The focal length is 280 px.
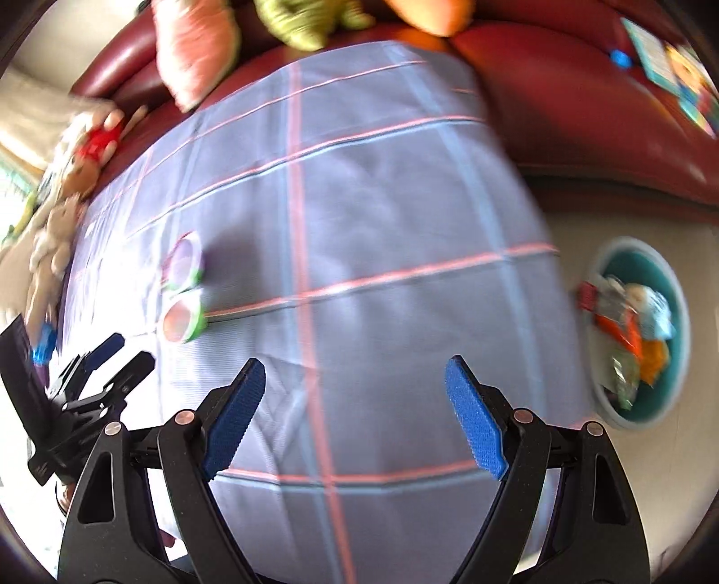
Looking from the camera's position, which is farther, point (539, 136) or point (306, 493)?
point (539, 136)

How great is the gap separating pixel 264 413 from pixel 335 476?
76mm

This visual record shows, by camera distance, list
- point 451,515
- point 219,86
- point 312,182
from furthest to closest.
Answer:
point 219,86 > point 312,182 > point 451,515

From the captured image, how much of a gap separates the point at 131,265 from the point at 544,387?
0.492 meters

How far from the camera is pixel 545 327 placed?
167mm

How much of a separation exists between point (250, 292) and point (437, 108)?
27.2cm

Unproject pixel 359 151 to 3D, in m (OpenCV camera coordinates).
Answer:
(0.004, -0.138, 0.251)

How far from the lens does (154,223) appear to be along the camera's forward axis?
31.2 cm

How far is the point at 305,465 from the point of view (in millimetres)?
179

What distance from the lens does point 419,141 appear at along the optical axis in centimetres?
23.7

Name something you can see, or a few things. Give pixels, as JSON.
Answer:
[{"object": "bin", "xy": [670, 276]}]

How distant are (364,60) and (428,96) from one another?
153mm

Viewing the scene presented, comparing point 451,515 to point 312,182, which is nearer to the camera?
point 451,515

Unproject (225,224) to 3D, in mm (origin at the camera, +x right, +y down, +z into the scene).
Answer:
(-138, -70, 267)

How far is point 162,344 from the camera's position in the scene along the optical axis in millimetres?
245

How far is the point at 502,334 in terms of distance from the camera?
0.174 m

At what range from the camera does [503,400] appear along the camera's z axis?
7.9cm

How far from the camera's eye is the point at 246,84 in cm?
48.1
